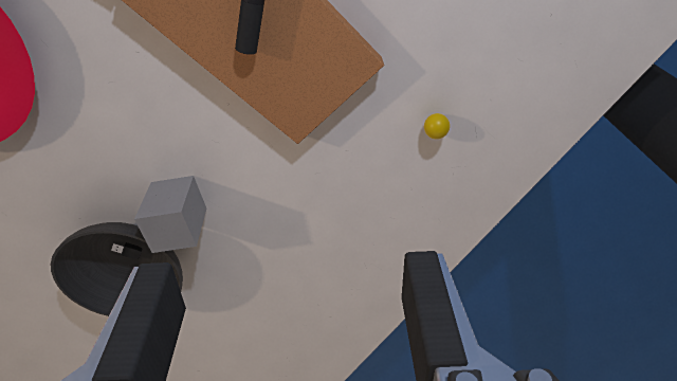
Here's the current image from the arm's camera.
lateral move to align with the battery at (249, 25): 4.8 cm left
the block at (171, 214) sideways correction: 14.0 cm left
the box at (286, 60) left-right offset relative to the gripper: 2.2 cm left
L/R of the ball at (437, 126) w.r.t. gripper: Right
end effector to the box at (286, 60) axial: 31.3 cm
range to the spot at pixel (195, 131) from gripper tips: 38.0 cm
